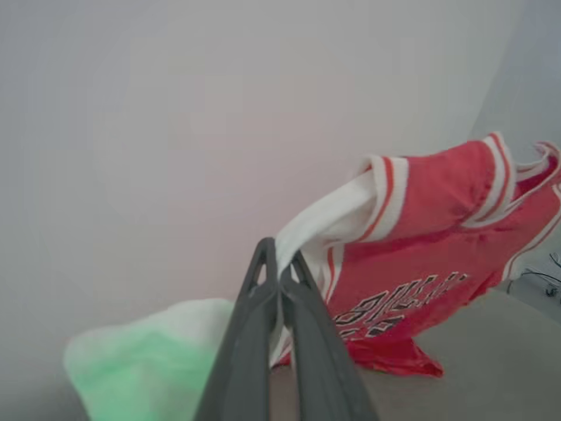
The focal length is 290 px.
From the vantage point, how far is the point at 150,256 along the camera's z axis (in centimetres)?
32.3

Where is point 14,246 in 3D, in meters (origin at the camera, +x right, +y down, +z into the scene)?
(-0.246, 0.033, 0.255)

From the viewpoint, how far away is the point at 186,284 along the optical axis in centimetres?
36.5

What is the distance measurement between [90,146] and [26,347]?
0.252m

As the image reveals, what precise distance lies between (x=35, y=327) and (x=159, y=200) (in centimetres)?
20.1

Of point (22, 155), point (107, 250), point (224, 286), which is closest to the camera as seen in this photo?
point (22, 155)

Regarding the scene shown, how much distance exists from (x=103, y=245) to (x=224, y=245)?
13.2 centimetres

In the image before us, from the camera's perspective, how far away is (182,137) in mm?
273

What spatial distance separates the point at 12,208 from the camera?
0.238m

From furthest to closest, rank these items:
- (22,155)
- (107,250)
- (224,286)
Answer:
1. (224,286)
2. (107,250)
3. (22,155)

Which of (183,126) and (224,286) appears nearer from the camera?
(183,126)

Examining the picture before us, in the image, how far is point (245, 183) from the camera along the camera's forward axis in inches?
12.95

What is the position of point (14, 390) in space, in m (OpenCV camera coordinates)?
(-0.322, 0.219, 0.331)

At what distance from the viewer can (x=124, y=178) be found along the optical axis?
10.52 inches

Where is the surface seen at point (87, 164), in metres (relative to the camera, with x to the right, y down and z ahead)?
(-0.170, -0.040, 0.247)

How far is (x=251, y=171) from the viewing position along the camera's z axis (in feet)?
1.068

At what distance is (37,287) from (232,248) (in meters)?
0.207

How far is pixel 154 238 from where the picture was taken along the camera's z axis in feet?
1.031

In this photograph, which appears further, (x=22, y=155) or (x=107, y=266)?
(x=107, y=266)

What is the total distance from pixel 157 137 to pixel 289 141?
5.69 inches

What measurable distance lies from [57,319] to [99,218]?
0.453 ft

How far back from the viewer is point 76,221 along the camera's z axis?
0.880 ft
